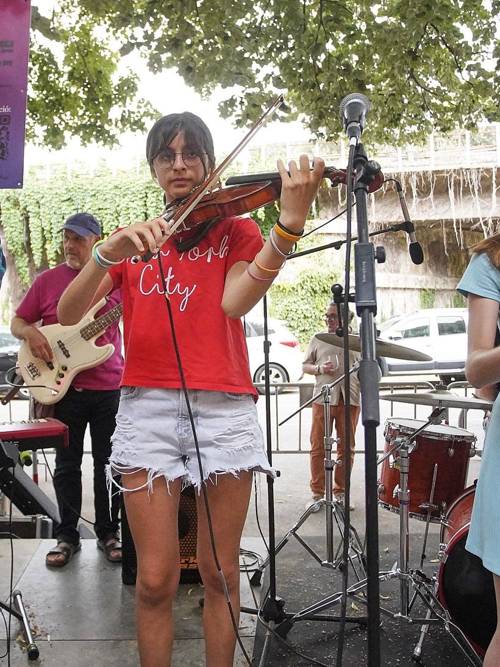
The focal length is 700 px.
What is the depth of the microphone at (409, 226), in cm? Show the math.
Edge pixels: (398, 179), (419, 264)
Actual span across the view ~ 30.5 cm
Span in the image = sqrt((419 - 398)**2 + (264 - 179)**2) = 88 px
Distance = focal length * actual span / span in the image = 700 * 30.5 / 88 = 242.6 cm
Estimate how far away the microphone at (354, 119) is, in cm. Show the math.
Edge pixels: (354, 92), (354, 138)
Actual span across the view ~ 11.3 cm
Span in the image = 138 - 92 = 46 px
Distance = focal length * actual span / span in the image = 700 * 11.3 / 46 = 172.0 cm
